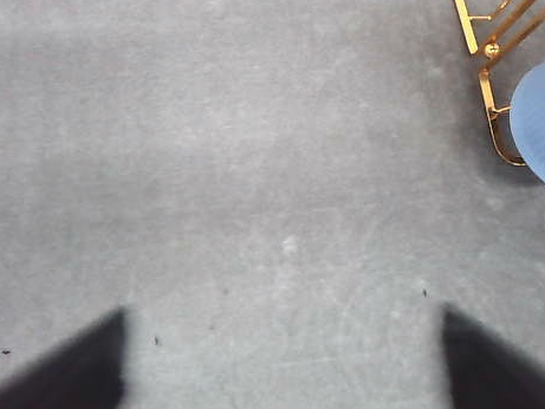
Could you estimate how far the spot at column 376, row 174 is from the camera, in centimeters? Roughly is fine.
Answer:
31
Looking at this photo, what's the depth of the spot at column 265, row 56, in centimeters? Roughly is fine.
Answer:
33
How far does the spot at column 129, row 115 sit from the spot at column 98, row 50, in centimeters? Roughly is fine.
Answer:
4
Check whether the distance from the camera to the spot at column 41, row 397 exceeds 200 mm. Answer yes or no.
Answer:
No
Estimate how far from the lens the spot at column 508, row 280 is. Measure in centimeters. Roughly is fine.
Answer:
31
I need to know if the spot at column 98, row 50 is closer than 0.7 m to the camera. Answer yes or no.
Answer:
Yes
